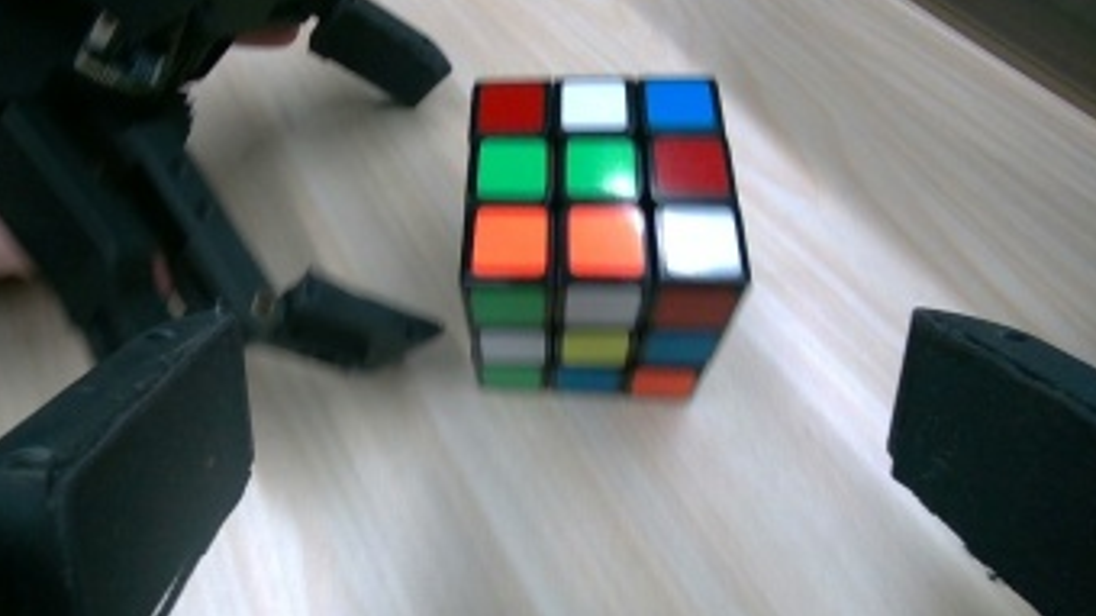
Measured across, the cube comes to 55 mm.
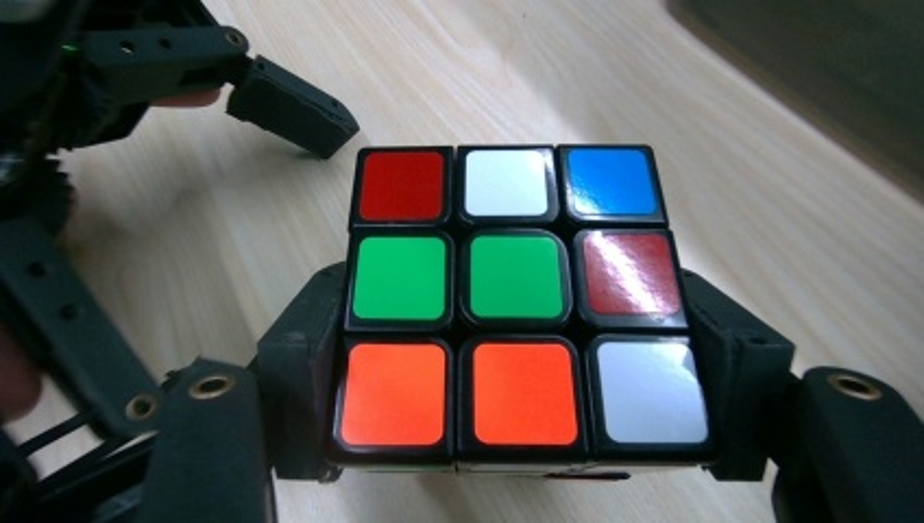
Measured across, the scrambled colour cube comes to 50 mm.
